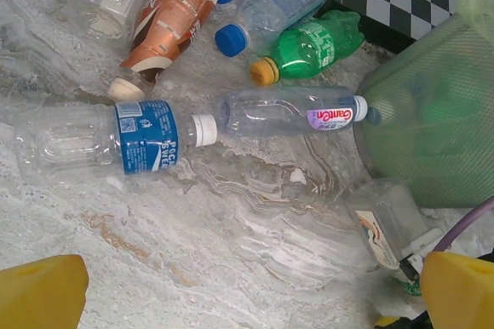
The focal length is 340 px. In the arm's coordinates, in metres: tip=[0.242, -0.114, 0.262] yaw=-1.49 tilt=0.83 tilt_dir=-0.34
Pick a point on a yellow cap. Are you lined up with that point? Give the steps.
Yellow cap: pixel (265, 73)
Spot straight below the gripper: (145, 255)
Error right in the image ≈ 0.102 m
Error up in the image ≈ 0.184 m
Image right, in the arm's axes = (cos(yaw), sin(yaw)) = (cos(-1.49), sin(-1.49)) = (0.081, -0.997)
Image up, in the arm's axes = (-sin(yaw), cos(yaw)) = (0.997, 0.081)
Move = error right * image right + error up * image up = 0.102 * (0.081, -0.997) + 0.184 * (0.997, 0.081) = (0.192, -0.087) m
New position = tip + move = (0.242, -0.114) + (0.192, -0.087) = (0.434, -0.201) m
Distance to move = sqrt(0.192^2 + (-0.087)^2) = 0.211 m
Lined up (within 0.02 m)? 0.211 >= 0.02, so no
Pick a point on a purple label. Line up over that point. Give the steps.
Purple label: pixel (333, 118)
Spot straight below the gripper: (145, 255)
Error right in the image ≈ 0.182 m
Error up in the image ≈ 0.143 m
Image right, in the arm's axes = (cos(yaw), sin(yaw)) = (cos(-1.49), sin(-1.49)) = (0.081, -0.997)
Image up, in the arm's axes = (-sin(yaw), cos(yaw)) = (0.997, 0.081)
Move = error right * image right + error up * image up = 0.182 * (0.081, -0.997) + 0.143 * (0.997, 0.081) = (0.157, -0.170) m
New position = tip + move = (0.242, -0.114) + (0.157, -0.170) = (0.399, -0.284) m
Distance to move = sqrt(0.157^2 + (-0.170)^2) = 0.231 m
Lined up already (within 0.02 m)? 0.231 >= 0.02, so no
